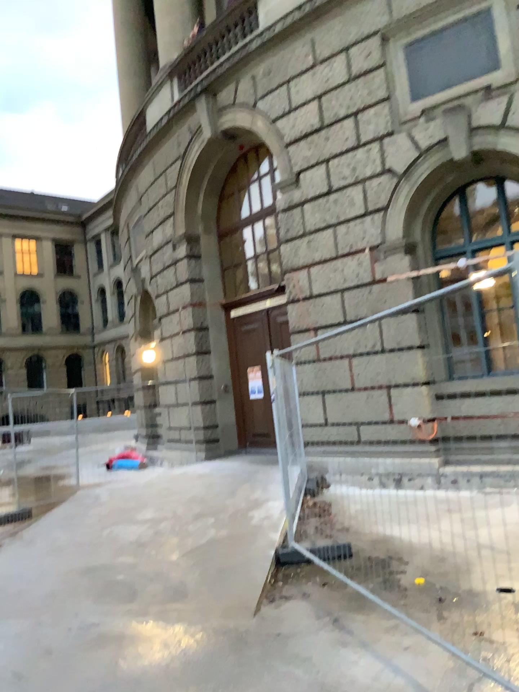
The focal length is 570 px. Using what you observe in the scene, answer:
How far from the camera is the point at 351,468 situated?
4008 mm

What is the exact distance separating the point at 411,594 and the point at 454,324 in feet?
5.27

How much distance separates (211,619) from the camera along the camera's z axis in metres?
3.96

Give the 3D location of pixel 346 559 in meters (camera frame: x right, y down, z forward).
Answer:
(0.65, 1.63, 4.23)

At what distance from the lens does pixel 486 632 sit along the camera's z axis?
3.07 meters

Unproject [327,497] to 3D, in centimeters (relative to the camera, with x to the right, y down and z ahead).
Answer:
(55, 126, 457)

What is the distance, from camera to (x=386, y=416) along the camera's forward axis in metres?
3.47

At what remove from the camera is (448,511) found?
115 inches

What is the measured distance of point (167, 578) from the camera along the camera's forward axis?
4.77m

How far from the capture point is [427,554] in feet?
10.3

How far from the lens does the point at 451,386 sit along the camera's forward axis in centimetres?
277

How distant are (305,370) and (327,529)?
129 centimetres

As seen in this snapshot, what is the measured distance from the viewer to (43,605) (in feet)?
14.2

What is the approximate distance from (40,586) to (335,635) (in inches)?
99.2

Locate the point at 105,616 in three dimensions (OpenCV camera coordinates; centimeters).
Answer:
(-109, 198, 410)

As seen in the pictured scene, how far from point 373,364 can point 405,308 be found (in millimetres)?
567

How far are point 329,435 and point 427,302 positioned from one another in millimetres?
1723
